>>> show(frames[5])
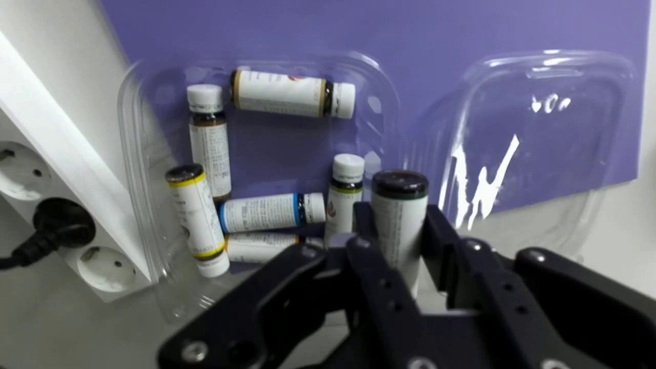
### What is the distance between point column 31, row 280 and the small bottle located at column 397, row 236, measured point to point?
approx. 0.331m

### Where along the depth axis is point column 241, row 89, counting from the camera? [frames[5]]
approx. 0.231m

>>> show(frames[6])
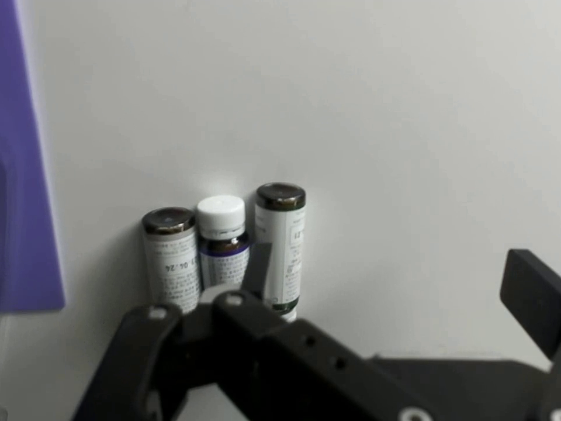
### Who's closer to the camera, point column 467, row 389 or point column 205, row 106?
point column 467, row 389

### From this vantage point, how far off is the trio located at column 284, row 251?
approx. 0.202m

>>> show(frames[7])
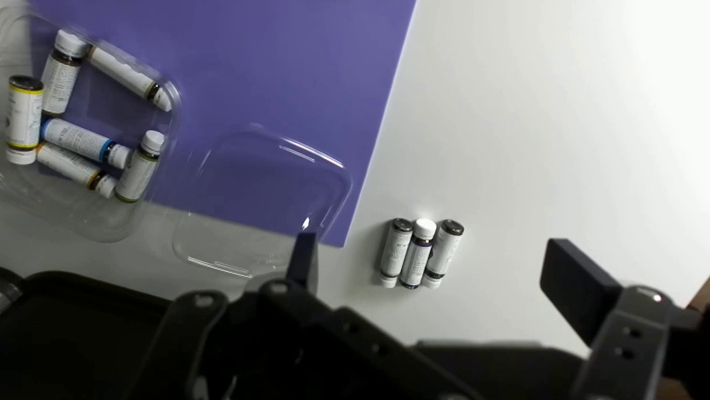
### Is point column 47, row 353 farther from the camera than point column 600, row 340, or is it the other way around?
point column 47, row 353

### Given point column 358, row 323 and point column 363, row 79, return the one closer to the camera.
point column 358, row 323

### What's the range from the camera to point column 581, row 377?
approx. 0.076m

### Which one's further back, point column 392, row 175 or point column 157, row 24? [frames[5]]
point column 157, row 24

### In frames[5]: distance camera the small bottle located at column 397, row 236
approx. 0.159m

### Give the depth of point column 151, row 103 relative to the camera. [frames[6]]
approx. 0.189m

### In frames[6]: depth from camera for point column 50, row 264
approx. 0.210m

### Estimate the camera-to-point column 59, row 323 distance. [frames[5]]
approx. 0.342m

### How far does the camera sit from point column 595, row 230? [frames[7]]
approx. 0.451m

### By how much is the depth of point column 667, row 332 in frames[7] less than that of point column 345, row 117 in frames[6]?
0.110m

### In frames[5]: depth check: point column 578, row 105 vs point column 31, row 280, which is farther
point column 31, row 280

